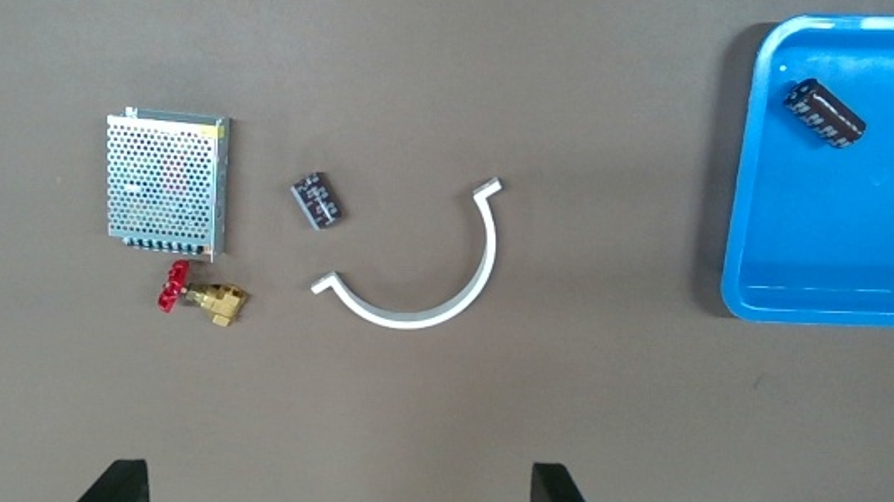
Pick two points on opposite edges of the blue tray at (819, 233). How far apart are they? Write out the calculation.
Physical span ~ 26.2 cm
Edges: (816, 17), (816, 322)
Span in pixels = 322 - 17 = 305 px
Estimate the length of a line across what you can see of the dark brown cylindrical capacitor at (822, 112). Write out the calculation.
Physical span ~ 6.7 cm
Edges: (794, 87), (854, 140)
Span in pixels = sqrt((854 - 794)**2 + (140 - 87)**2) = 80 px
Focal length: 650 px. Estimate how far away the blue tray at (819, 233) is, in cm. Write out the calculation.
Distance = focal length * physical span / span in pixels = 650 * 26.2 / 305 = 55.8 cm
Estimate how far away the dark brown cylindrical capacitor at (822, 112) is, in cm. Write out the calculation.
Distance = focal length * physical span / span in pixels = 650 * 6.7 / 80 = 54.4 cm
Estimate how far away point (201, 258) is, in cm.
63.0
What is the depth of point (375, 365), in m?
0.649
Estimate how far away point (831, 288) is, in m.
0.601
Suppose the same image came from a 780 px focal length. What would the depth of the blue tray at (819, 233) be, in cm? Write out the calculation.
Distance = focal length * physical span / span in pixels = 780 * 26.2 / 305 = 67.0 cm
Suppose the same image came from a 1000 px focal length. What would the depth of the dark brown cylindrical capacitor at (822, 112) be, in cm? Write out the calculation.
Distance = focal length * physical span / span in pixels = 1000 * 6.7 / 80 = 83.8 cm
